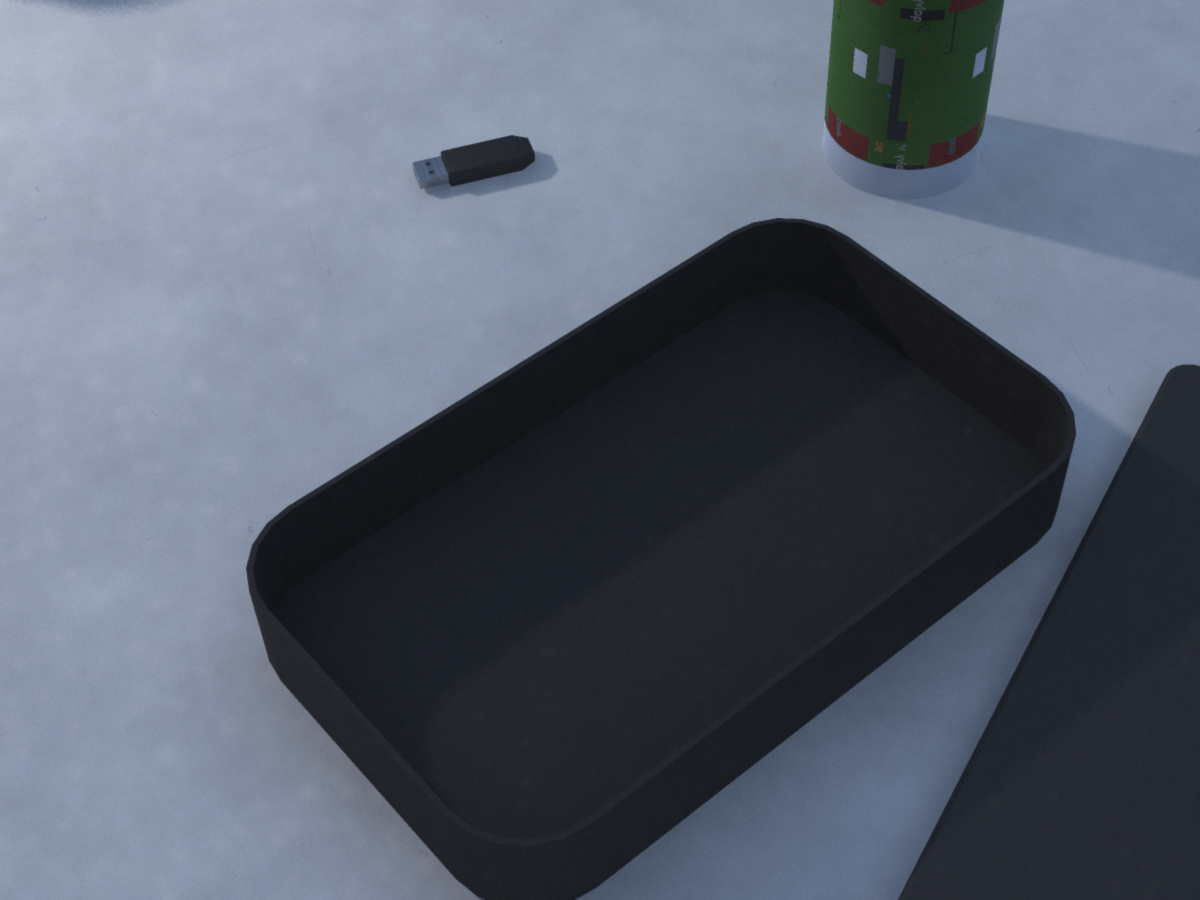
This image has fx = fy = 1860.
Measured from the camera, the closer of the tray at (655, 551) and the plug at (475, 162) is the tray.
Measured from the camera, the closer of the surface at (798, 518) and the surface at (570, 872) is the surface at (570, 872).
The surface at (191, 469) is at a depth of 64.2 cm.
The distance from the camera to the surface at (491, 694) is 57.4 cm.
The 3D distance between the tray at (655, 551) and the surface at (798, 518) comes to 4.9 cm.
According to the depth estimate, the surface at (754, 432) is 64.2 cm from the camera.
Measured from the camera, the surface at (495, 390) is 61.6 cm away.
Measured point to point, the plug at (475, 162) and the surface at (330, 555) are 19.8 cm apart.
